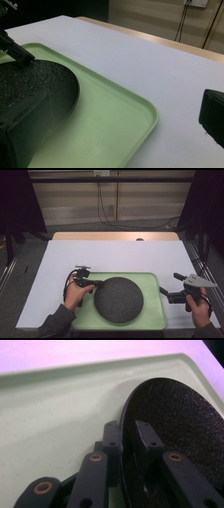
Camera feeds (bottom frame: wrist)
Operator: If you stretched a string from the tray located at (x=33, y=417) straight to the disc located at (x=187, y=421), how long would it be in cm?
Robot: 16.7 centimetres
Operator: Estimate depth: the tray located at (x=33, y=417). Use cm.
Robot: 10.3 centimetres
Operator: Give me the direct distance from the point at (x=122, y=390) to the point at (x=158, y=379). Use cm.
Robot: 4.2 centimetres
Operator: Tell me the distance from the viewpoint to the disc located at (x=187, y=421). Use cm.
Robot: 18.5 centimetres
Operator: What's the distance from my viewpoint to the point at (x=158, y=379) in cm?
Robot: 16.7 centimetres
Operator: What distance separates the point at (x=122, y=390) from the camera in cm?
Robot: 16.3 centimetres
Operator: camera to the point at (x=158, y=400) distance pls
Use cm.
Robot: 17.0 centimetres
